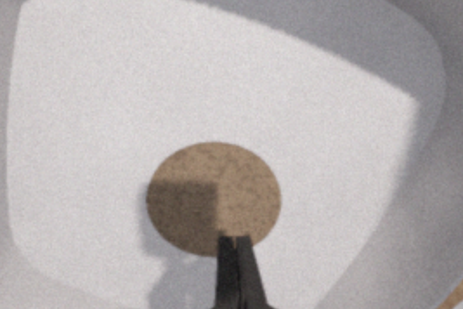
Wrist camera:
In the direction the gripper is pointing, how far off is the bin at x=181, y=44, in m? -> roughly 0.067 metres
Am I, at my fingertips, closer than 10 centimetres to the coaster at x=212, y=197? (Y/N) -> Y
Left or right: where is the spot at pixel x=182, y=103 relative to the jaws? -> left
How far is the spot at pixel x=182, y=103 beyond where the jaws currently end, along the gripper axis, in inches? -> roughly 2.7 inches
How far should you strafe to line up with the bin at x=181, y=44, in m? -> 0.026 metres to the left
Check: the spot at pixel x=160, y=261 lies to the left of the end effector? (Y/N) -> Y
